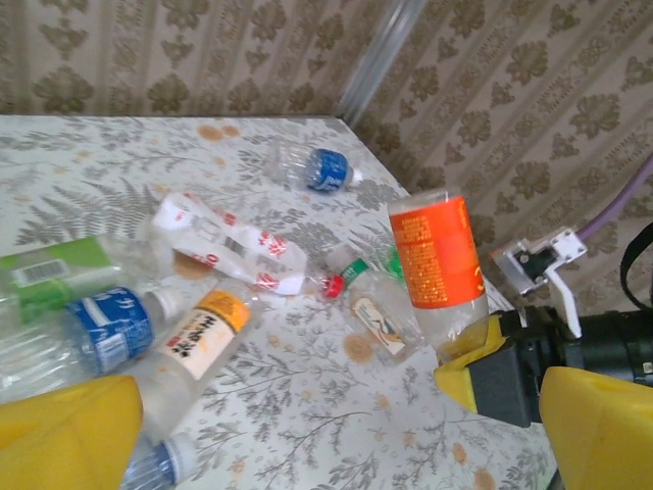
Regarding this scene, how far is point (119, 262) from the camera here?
0.359m

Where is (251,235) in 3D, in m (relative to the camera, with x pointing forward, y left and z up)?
(0.480, 0.095, 0.013)

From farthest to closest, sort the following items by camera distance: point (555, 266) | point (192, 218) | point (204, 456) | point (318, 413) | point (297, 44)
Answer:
point (297, 44)
point (192, 218)
point (318, 413)
point (204, 456)
point (555, 266)

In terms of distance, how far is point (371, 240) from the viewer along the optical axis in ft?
2.093

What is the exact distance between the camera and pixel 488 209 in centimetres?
75.9

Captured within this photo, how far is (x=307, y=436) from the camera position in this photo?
38.5 cm

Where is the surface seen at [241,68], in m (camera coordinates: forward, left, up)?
(0.661, 0.148, 0.295)

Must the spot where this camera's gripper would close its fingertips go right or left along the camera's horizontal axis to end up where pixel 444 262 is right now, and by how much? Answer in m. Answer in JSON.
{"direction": "right", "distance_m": 0.081}

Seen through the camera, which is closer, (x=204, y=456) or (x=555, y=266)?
(x=555, y=266)

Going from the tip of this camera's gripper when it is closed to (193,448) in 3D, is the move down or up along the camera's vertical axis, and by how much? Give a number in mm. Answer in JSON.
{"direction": "down", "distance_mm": 119}

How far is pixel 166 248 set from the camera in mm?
407

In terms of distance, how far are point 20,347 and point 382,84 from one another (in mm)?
787

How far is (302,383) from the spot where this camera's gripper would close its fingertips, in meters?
0.345

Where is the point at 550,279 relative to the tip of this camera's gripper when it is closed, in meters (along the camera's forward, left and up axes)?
(0.179, -0.151, 0.011)

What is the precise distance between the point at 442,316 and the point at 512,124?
1.757ft

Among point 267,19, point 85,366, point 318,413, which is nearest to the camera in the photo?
point 85,366

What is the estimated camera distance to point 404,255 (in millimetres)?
304

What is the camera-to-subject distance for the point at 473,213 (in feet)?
2.561

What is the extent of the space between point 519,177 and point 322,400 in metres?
0.534

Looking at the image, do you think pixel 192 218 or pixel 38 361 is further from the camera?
pixel 192 218

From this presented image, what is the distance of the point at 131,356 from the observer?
1.067 ft

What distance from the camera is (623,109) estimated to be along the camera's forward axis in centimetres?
58.5

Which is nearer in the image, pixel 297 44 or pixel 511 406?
pixel 511 406

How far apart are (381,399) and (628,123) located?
54.3 cm

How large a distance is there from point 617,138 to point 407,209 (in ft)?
1.664

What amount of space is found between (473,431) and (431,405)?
0.204ft

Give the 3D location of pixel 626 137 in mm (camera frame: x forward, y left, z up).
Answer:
(590, -446, 163)
